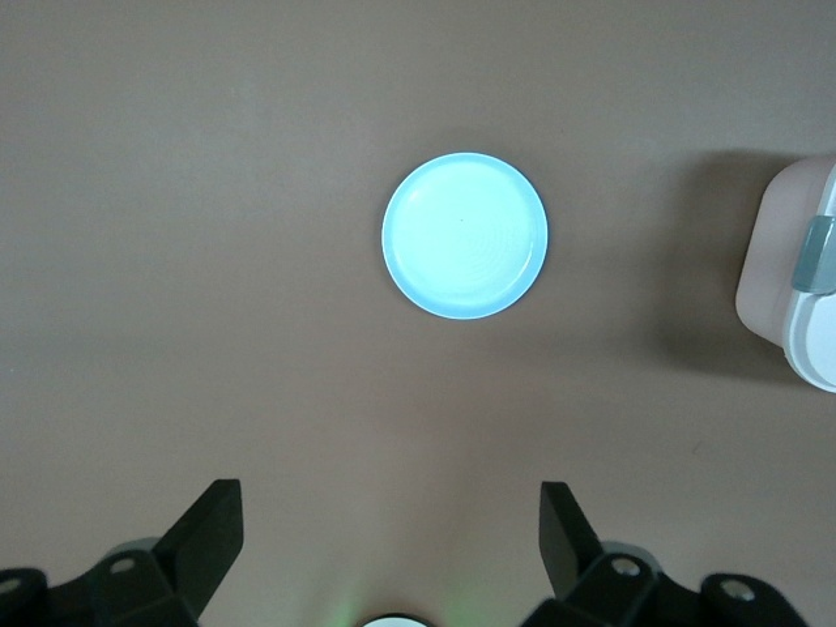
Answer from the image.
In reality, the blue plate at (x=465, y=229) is 185 mm wide.
